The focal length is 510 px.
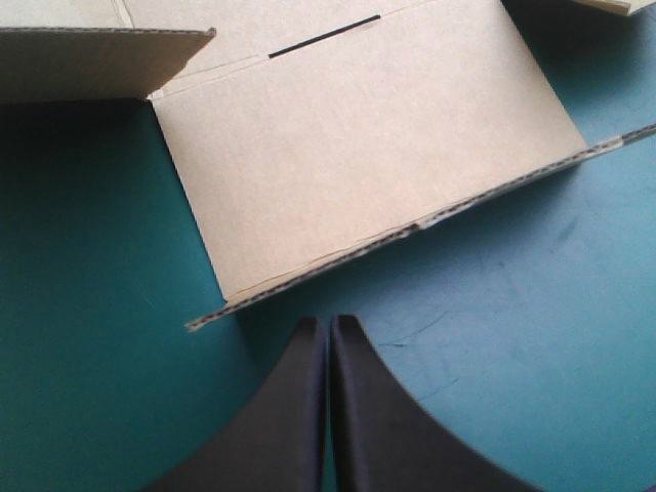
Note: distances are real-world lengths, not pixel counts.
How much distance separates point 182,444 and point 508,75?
216 millimetres

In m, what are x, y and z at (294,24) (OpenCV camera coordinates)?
(-0.014, -0.096, 0.249)

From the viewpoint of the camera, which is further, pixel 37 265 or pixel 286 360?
pixel 37 265

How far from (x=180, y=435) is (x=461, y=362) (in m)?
0.116

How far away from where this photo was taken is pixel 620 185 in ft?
0.748

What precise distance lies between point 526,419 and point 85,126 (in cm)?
22.9

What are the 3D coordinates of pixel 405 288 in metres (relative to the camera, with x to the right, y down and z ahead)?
(0.035, 0.029, 0.217)

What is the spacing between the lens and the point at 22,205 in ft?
0.744

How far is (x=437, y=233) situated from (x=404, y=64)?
0.084 m

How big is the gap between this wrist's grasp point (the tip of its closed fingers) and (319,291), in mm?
96

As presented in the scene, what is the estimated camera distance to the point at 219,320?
21.3 cm

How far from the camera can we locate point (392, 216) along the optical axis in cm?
22.4

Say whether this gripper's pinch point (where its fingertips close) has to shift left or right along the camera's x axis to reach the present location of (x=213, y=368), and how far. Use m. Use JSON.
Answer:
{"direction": "left", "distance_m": 0.047}

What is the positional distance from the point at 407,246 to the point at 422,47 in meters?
0.099

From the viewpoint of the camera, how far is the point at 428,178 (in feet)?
0.749

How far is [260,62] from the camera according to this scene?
244 mm

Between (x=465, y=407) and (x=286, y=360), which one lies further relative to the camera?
(x=465, y=407)

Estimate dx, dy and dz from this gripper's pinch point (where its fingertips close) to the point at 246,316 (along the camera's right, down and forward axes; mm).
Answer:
(-34, 9, 94)

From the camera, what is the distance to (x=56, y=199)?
227 mm

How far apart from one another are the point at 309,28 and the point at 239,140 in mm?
67

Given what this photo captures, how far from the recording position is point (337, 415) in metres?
0.096

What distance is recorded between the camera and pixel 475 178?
0.749ft

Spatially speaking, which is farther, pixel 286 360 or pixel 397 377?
pixel 397 377

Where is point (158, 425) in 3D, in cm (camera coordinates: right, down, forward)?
(-6.6, 8.2, 20.3)

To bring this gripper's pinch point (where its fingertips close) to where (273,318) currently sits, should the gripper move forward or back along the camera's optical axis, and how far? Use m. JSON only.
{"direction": "forward", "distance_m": 0.093}
